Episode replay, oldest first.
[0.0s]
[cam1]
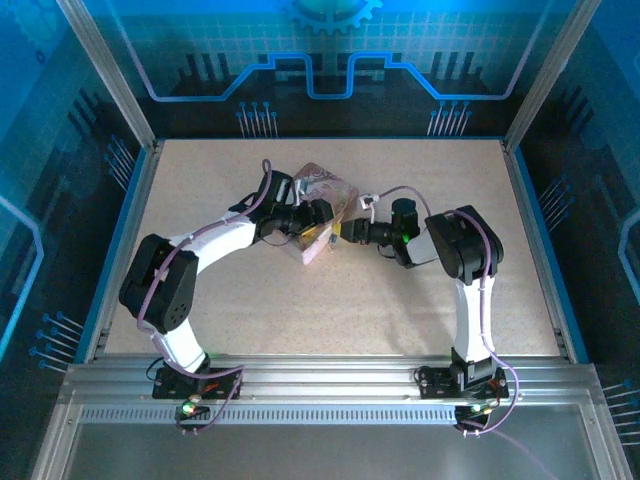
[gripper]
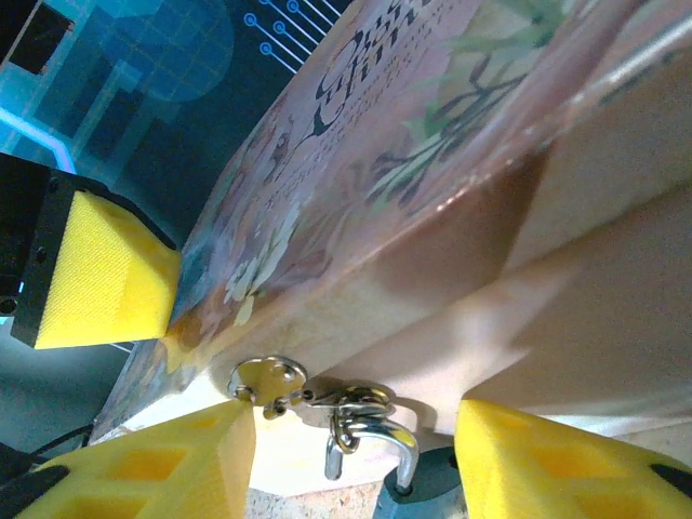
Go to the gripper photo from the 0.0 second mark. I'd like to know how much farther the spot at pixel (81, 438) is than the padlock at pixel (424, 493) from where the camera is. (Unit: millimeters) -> Roughly 366 millimeters farther from the camera.
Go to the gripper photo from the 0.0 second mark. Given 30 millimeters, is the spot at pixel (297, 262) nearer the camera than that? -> No
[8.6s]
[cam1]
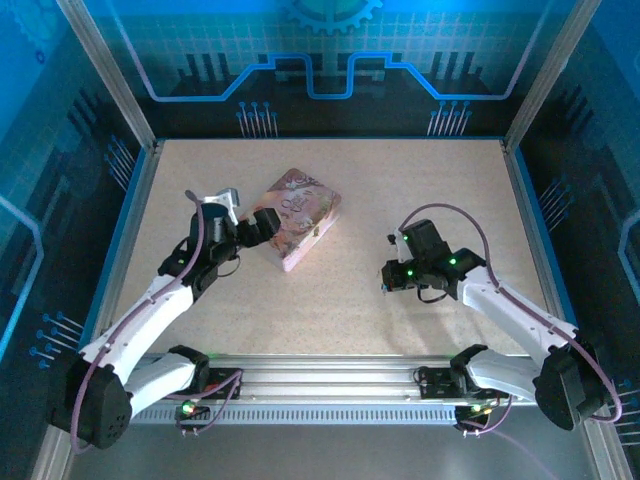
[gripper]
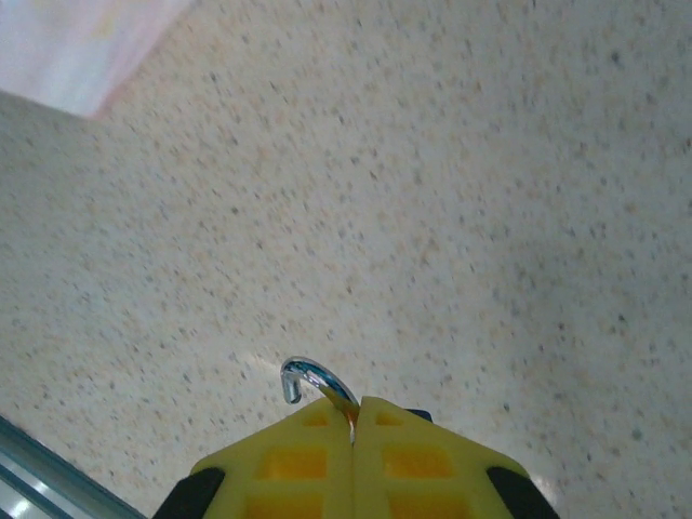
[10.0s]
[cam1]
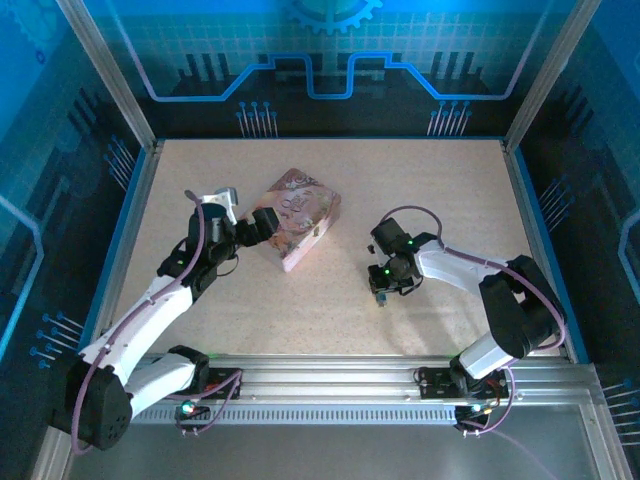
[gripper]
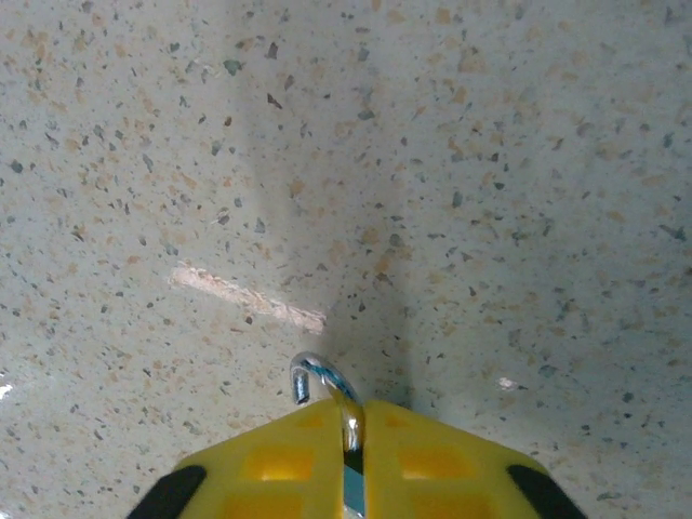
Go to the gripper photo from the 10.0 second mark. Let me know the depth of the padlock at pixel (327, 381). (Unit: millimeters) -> 101 millimeters from the camera.
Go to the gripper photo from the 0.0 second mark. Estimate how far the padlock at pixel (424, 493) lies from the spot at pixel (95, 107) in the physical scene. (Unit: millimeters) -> roughly 681 millimeters
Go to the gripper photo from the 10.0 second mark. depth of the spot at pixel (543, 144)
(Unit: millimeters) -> Its depth is about 83 millimeters.
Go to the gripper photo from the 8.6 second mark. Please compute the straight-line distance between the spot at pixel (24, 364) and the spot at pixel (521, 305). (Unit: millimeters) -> Just about 321 millimeters.
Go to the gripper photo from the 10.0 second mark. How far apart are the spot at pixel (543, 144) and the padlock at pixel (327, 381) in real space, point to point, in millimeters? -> About 70 millimeters apart.
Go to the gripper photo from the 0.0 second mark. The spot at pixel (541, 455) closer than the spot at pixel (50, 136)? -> Yes
